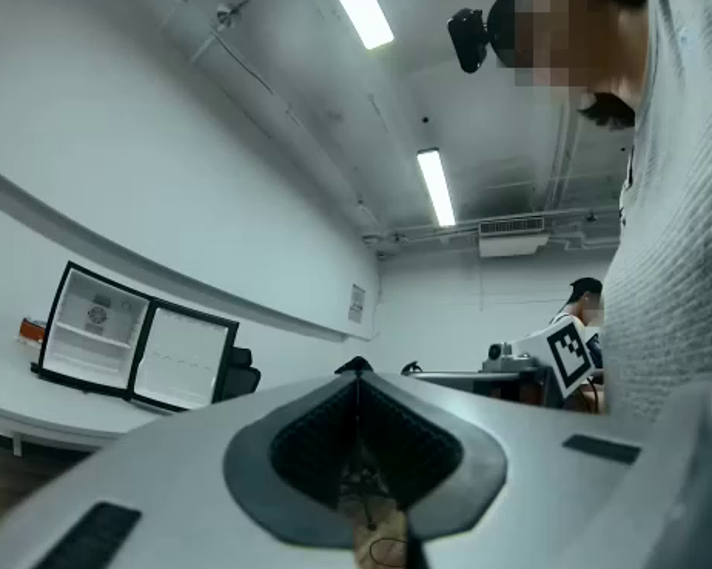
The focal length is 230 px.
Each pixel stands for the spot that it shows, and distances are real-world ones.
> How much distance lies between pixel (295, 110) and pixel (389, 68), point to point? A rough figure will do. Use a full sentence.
As the crow flies, pixel (295, 110) to pixel (389, 68) is 0.9 m.
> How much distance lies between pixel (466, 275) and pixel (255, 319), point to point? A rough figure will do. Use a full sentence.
As the crow flies, pixel (466, 275) to pixel (255, 319) is 3.1 m.
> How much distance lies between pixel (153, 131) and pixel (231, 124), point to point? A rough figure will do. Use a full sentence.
As the crow flies, pixel (153, 131) to pixel (231, 124) is 0.8 m.
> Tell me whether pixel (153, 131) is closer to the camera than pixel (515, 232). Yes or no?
Yes.
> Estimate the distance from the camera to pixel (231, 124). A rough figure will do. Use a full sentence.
Pixel (231, 124) sits 1.7 m from the camera.
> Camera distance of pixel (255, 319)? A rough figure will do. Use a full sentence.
The z-distance from the camera to pixel (255, 319) is 2.1 m.
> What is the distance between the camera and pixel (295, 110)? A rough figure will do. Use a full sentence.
The camera is separated from pixel (295, 110) by 1.8 m.
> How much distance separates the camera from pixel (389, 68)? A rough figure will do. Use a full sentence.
The range from the camera to pixel (389, 68) is 1.5 m.
